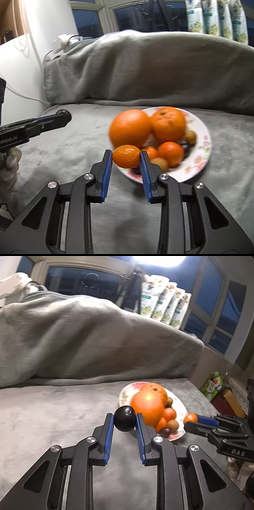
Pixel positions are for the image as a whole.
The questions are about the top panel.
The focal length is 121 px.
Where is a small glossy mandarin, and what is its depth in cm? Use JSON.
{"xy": [126, 156], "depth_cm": 11.3}
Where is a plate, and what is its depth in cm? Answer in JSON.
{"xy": [202, 156], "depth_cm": 15.7}
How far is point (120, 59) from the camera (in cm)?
27.8
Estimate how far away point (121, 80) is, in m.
0.32
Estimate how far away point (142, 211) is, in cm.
13.7
